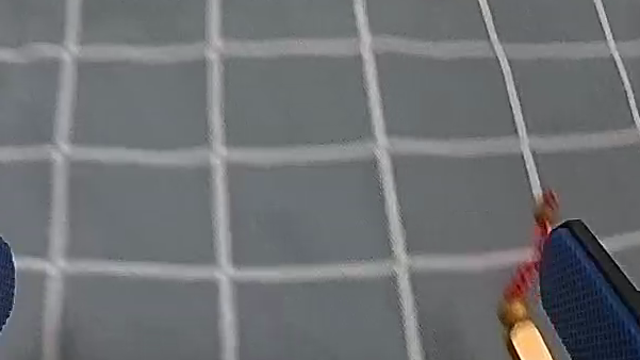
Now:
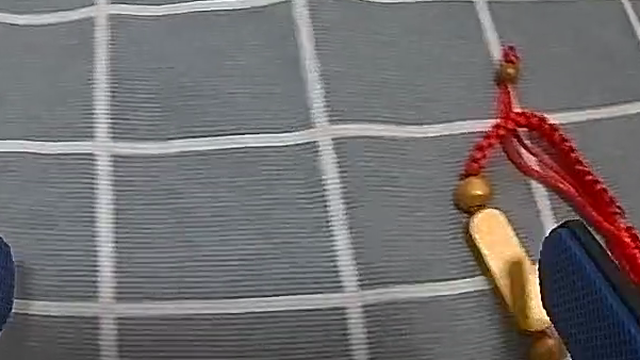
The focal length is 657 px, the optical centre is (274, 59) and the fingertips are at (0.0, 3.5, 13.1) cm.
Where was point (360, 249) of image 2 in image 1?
[428, 355]
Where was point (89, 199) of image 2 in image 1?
[215, 316]
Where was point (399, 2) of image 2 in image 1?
[462, 153]
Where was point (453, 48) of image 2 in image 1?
[504, 192]
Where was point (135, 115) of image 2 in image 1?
[250, 246]
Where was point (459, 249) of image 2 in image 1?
[502, 355]
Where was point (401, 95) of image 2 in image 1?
[462, 231]
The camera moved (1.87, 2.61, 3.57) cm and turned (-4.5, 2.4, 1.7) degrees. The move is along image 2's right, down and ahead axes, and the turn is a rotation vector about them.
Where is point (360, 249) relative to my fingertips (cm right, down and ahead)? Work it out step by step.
Same point in image 1: (428, 355)
Lens distortion: too large to triangulate
Depth ≈ 13.4 cm
Right of the camera = (x - centre x) × depth / focal length = (360 - 274) × 13.4 / 657 = 1.8 cm
Down from the camera = (y - centre y) × depth / focal length = (249 - 59) × 13.4 / 657 = 3.9 cm
Offset = (right, down, depth) - fingertips = (1.8, 3.9, 13.4) - (0.0, 3.5, 13.1) = (1.8, 0.4, 0.3) cm
Would the fingertips close on that exact spot? yes
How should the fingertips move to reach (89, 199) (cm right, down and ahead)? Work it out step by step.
Same point in image 1: (215, 316)
Lens distortion: large, but it mostly cancels out here
Corrected for the turn = (215, 316) rotated by (4.5, -2.4, -1.7) degrees = (196, 261)
Shift in x = 196 - 89 = 107 px
Pixels from centre = 196 - 274 = -78 px
Depth = (focal length × move right - pixels from centre × move ahead) / shift = (657 × 1.87 - (-78) × 3.57) / 107 = (1228.59 - (-278.46)) / 107 = 1507.05 / 107 = 14.1 cm
Right of the camera ≈ -4.1 cm
Down from the camera ≈ 3.2 cm
Offset = (right, down, depth) - fingertips = (-4.1, 3.2, 14.1) - (0.0, 3.5, 13.1) = (-4.1, -0.3, 1.0) cm
Would the fingertips close on that exact spot? maybe
